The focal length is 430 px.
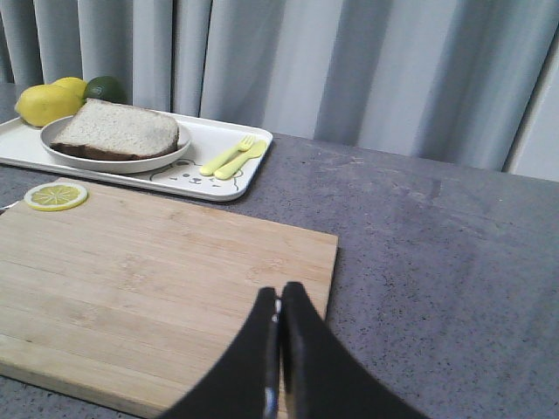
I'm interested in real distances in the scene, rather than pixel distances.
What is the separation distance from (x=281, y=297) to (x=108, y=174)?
18.79 inches

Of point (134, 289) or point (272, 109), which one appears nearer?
point (134, 289)

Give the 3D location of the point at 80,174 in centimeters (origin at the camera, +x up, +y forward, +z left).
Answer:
(3.1, 52.8, 23.9)

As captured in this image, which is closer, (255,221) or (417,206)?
(255,221)

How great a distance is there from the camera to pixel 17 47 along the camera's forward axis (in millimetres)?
836

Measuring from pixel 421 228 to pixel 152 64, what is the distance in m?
0.543

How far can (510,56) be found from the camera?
0.677 metres

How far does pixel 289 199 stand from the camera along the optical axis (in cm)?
55.4

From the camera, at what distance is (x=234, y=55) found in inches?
29.91

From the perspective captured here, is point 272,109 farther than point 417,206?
Yes

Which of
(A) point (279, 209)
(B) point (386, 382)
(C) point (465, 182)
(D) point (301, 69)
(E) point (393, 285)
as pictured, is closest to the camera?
(B) point (386, 382)

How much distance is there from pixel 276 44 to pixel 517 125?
16.94 inches

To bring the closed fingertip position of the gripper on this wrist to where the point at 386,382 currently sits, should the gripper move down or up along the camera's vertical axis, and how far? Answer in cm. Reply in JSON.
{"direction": "down", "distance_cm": 10.2}

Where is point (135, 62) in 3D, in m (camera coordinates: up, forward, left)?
(0.253, 0.797, 0.260)

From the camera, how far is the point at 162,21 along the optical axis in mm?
738

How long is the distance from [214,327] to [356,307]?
0.436 ft

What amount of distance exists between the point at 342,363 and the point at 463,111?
76.2 centimetres

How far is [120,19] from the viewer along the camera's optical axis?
795mm

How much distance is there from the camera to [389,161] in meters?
0.720

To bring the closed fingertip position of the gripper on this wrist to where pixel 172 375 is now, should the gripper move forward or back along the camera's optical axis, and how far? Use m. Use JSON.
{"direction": "forward", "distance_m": 0.166}

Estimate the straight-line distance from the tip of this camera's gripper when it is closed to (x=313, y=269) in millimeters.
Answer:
287

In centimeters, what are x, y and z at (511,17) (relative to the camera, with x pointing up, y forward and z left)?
(27.7, 66.2, -35.8)

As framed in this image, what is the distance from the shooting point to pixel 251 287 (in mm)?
368

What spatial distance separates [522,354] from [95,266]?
0.365 m

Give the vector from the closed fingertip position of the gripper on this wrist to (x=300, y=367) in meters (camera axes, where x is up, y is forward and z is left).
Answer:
(0.003, -0.042, -0.001)

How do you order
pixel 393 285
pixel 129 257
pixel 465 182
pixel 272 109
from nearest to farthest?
pixel 129 257
pixel 393 285
pixel 465 182
pixel 272 109

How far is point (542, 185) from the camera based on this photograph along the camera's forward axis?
2.313ft
